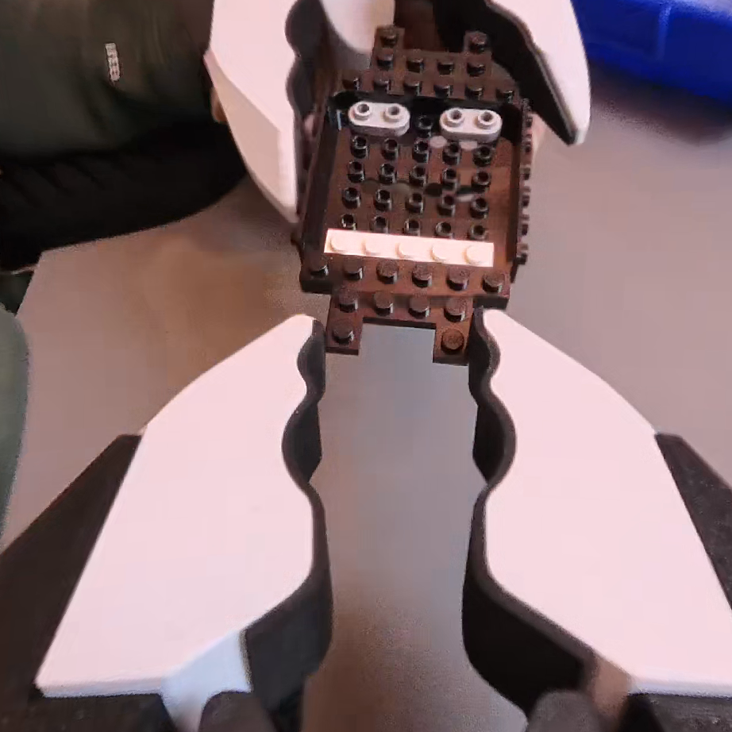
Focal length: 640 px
Q: From the camera, how far is the spot at pixel (277, 579), in inches? Roughly is fine. Reply in plain English.
A: The spot at pixel (277, 579) has a depth from the camera of 3 inches.
Q: Is the spot at pixel (44, 129) more than 40 inches from where the picture was taken? Reply YES or NO.
A: NO
Q: Give me the depth of the spot at pixel (78, 637). Report lengths in inches. Roughly is fine. Reply in plain English.
A: The range from the camera to the spot at pixel (78, 637) is 3 inches.
Q: between the spot at pixel (209, 307) and the spot at pixel (510, 22) which is further from camera
Reply in plain English.
A: Comparing how far the spot at pixel (209, 307) and the spot at pixel (510, 22) are from the camera, the farther is the spot at pixel (209, 307).
Q: Which of these is closer to the viewer: the spot at pixel (48, 86) or the spot at pixel (378, 278)? Reply in plain English.
A: Of the spot at pixel (48, 86) and the spot at pixel (378, 278), the one in front from the camera's view is the spot at pixel (378, 278).
Q: how far the spot at pixel (209, 307) from the spot at pixel (378, 278)
Report lengths in inches. Roughly is fine. Reply in plain English.
A: A string stretched from the spot at pixel (209, 307) to the spot at pixel (378, 278) would measure 7 inches.
Q: how far away is the spot at pixel (78, 637) from the spot at pixel (44, 129)
Report lengths in inches. Roughly is fine. Reply in plain English.
A: A string stretched from the spot at pixel (44, 129) to the spot at pixel (78, 637) would measure 15 inches.
